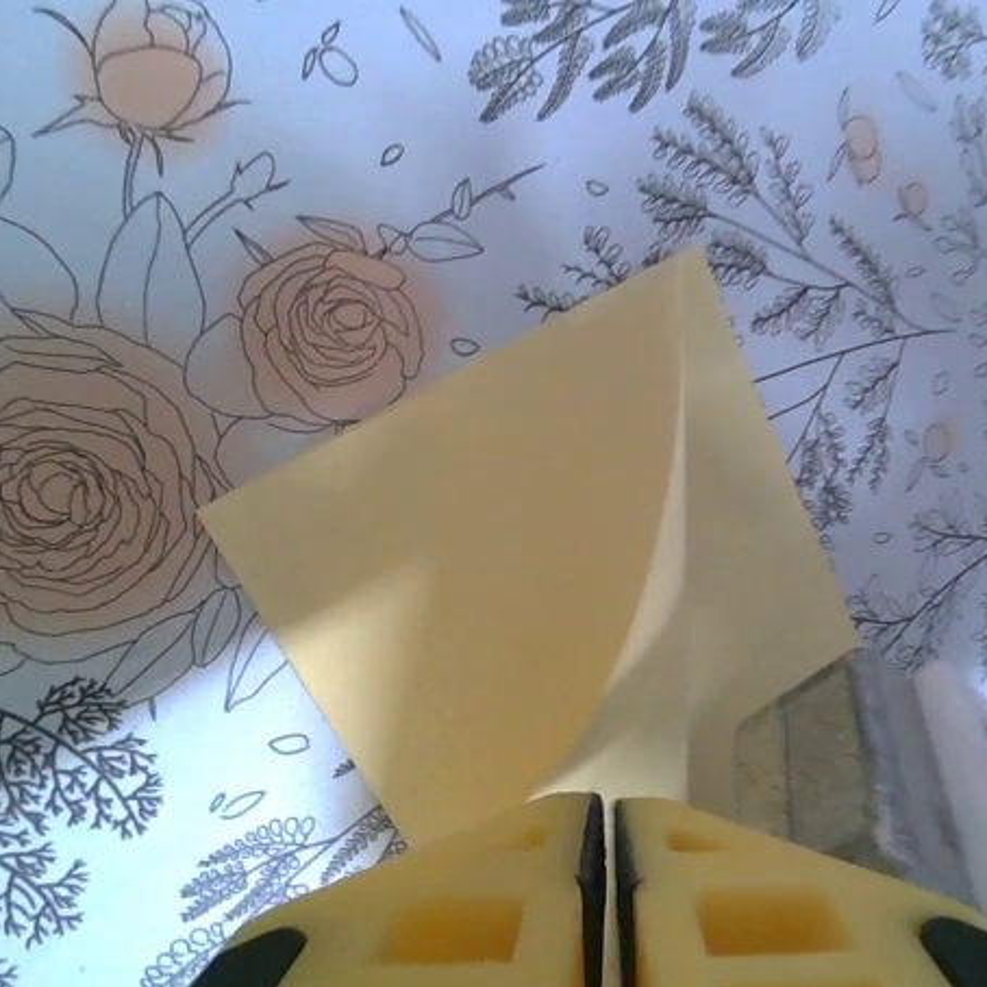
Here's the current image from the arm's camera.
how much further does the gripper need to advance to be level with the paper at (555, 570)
5.3 cm.
